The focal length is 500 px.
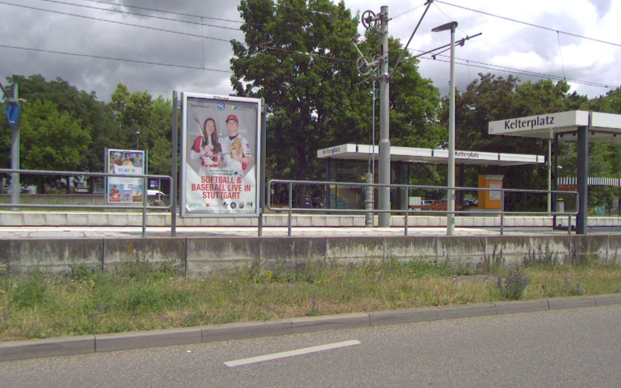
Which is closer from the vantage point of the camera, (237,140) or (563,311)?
(563,311)

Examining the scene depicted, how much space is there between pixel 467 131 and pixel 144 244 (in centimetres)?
3204

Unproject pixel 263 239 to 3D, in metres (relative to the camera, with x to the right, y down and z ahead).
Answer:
(-0.76, 0.70, 7.93)

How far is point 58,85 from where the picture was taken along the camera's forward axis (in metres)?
43.0

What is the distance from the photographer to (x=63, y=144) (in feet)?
114

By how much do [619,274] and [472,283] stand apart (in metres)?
3.45

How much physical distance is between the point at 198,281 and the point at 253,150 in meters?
2.33

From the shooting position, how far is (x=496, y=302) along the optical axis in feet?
22.4

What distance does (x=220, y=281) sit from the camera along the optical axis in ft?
20.8

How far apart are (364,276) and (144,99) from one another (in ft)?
192

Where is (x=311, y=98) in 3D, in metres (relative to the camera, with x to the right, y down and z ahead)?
(-0.02, -4.98, 27.24)

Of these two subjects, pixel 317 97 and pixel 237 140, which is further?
pixel 317 97

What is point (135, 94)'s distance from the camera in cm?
5924

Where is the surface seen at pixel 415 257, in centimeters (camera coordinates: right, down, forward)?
(190, 111, 937)

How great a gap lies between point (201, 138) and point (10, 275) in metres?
3.25

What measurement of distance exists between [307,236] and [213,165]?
1941 mm

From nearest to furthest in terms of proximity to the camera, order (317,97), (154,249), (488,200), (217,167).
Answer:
(154,249) → (217,167) → (488,200) → (317,97)

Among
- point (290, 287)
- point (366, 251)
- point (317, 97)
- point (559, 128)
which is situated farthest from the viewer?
point (317, 97)

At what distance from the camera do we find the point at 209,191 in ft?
25.1

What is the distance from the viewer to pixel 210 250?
295 inches

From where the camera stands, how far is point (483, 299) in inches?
272

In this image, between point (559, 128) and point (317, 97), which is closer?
point (559, 128)

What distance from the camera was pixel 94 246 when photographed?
6689mm
